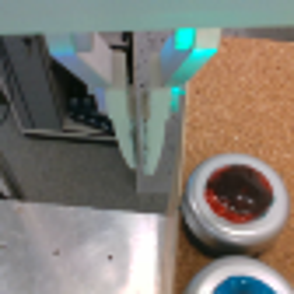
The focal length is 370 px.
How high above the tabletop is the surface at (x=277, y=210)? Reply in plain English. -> It's 3.7 cm up.
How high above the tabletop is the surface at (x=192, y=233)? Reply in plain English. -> Its height is 1.5 cm.
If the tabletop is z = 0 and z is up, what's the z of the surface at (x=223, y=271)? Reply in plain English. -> Its height is 4.3 cm.
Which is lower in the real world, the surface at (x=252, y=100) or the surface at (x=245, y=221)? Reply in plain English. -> It's the surface at (x=252, y=100).
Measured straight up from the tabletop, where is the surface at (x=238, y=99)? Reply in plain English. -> It's 0.0 cm up.
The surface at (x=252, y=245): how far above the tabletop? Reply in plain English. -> It's 3.0 cm up.
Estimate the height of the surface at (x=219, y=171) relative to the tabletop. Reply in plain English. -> It's 4.1 cm up.
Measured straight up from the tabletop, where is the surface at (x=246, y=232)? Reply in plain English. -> It's 3.7 cm up.
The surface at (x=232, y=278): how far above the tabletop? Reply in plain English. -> Its height is 4.3 cm.
